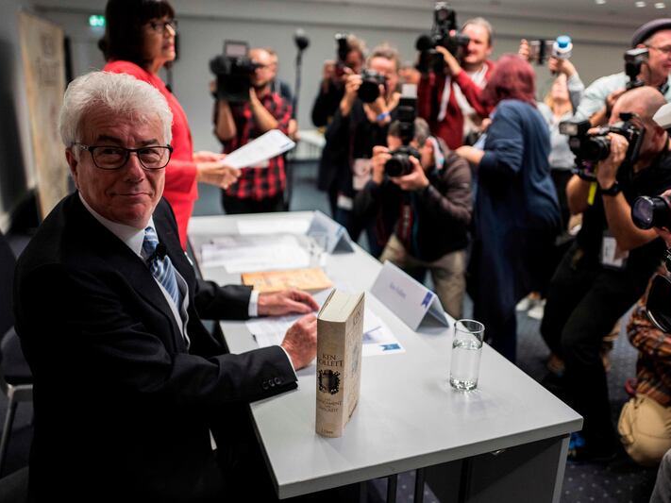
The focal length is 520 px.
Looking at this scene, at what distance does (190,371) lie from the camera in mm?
1036

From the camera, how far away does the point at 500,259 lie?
223 centimetres

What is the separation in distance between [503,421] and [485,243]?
1.27 meters

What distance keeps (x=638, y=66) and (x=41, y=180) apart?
434 centimetres

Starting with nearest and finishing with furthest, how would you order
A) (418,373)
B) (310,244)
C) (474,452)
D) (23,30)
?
(474,452), (418,373), (310,244), (23,30)

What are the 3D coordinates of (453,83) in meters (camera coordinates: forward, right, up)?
(2.95, 0.67, 0.95)

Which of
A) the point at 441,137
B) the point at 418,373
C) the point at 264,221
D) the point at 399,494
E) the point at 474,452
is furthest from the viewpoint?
the point at 441,137

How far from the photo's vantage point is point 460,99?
3.03 meters

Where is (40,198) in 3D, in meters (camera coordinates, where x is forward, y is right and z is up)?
(4.45, -2.48, 0.44)

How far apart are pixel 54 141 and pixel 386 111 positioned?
357 cm

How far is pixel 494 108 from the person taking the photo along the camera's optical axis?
2310mm

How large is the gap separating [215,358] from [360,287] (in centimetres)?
70

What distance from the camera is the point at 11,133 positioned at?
15.9 feet

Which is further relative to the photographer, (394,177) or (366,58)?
(366,58)

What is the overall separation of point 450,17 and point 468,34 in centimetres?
20

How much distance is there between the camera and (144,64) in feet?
6.16

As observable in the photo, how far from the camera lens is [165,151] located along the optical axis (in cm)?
114

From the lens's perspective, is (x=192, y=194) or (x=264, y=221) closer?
(x=192, y=194)

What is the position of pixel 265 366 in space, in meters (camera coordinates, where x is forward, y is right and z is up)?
(1.12, -0.15, -0.24)

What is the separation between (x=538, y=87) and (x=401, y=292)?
1456mm

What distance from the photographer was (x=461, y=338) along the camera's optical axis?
1.18 meters

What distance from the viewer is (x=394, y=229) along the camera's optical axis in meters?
2.42

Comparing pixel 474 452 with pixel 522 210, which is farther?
pixel 522 210
